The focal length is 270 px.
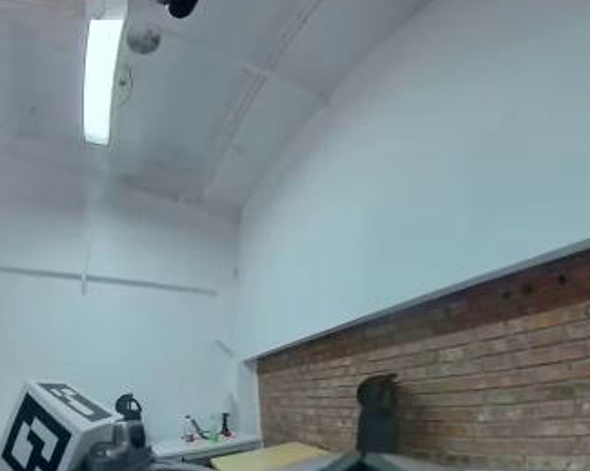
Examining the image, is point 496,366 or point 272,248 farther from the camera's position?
point 272,248

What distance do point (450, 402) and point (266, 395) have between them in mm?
1648

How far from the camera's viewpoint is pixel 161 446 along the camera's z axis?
1.478 metres

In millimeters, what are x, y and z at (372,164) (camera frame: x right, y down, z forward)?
(353, -352, 1332)

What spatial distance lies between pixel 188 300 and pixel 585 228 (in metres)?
2.562

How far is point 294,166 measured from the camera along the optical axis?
7.000 ft

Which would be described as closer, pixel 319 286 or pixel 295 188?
pixel 319 286

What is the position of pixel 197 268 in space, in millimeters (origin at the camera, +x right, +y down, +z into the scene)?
(-872, 262, 2545)

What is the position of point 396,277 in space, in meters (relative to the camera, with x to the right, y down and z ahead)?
(0.380, 0.149, 1.001)

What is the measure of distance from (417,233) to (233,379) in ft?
6.478

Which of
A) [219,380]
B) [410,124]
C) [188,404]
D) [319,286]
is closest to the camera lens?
[410,124]

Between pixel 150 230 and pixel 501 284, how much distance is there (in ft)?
8.622

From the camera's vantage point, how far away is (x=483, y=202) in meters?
0.768

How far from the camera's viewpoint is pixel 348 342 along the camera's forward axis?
132.4cm

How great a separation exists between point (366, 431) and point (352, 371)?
0.353 metres

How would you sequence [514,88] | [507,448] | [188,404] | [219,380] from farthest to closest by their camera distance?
[219,380]
[188,404]
[514,88]
[507,448]

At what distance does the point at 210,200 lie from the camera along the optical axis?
9.621ft

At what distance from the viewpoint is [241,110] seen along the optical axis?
210.8 cm

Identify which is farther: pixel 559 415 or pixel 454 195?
pixel 454 195

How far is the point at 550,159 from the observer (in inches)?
24.03

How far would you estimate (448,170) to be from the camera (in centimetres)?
93.2

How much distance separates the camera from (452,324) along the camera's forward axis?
85.4 cm

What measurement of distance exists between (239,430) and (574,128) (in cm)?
269.1
